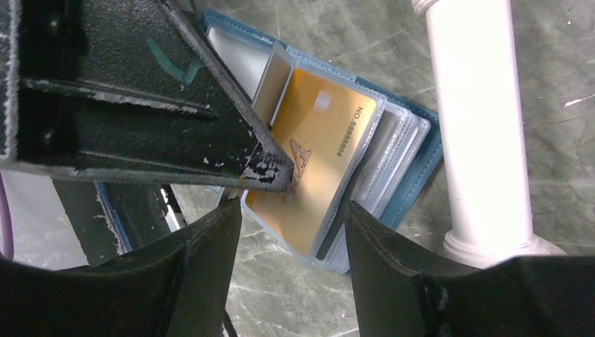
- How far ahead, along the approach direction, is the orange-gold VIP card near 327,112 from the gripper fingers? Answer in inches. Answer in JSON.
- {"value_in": 0.9}
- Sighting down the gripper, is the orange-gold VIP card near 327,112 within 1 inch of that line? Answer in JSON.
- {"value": false}
